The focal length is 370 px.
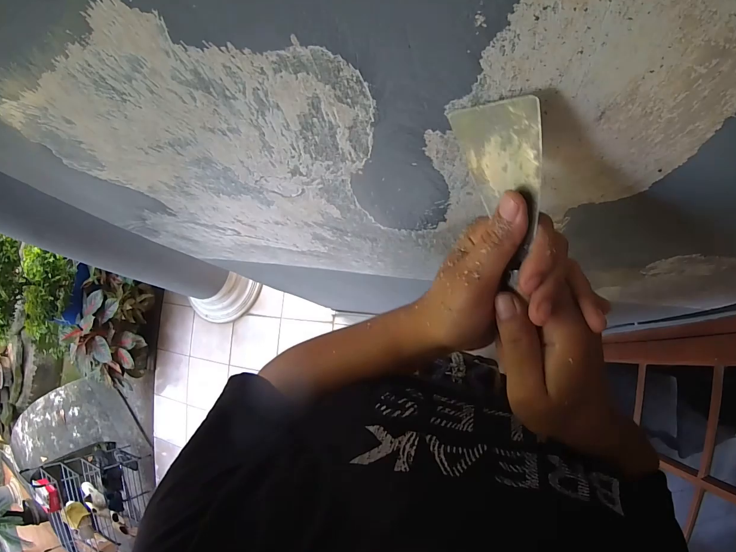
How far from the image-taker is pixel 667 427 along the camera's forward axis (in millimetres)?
1137

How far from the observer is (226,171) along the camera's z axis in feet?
1.015

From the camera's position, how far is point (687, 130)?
13.6 cm

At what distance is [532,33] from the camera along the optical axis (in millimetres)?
117

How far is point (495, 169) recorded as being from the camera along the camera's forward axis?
18.1 centimetres

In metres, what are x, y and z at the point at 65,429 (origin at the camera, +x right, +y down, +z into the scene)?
(-2.026, 0.991, 1.639)

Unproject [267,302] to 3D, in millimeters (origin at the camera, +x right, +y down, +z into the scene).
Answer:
(-541, 139, 1921)

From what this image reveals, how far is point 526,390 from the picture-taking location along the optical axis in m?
0.190

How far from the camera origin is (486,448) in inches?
8.45

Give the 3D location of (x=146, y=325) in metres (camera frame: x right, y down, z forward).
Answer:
(-1.328, 0.291, 1.893)

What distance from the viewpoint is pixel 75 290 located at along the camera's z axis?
1.485 metres

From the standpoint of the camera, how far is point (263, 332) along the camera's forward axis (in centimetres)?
196.2
